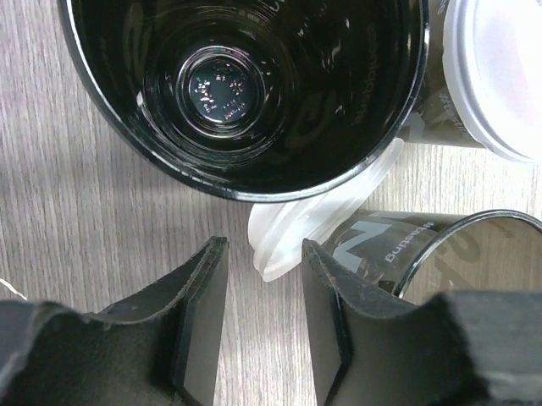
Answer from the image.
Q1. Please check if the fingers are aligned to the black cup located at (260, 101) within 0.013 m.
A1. No.

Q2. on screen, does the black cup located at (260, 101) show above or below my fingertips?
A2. In the photo, the black cup located at (260, 101) is above the fingertips.

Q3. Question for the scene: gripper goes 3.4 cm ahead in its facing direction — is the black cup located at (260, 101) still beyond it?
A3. Yes.

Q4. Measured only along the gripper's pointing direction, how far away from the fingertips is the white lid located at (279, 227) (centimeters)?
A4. It's 2.3 cm.

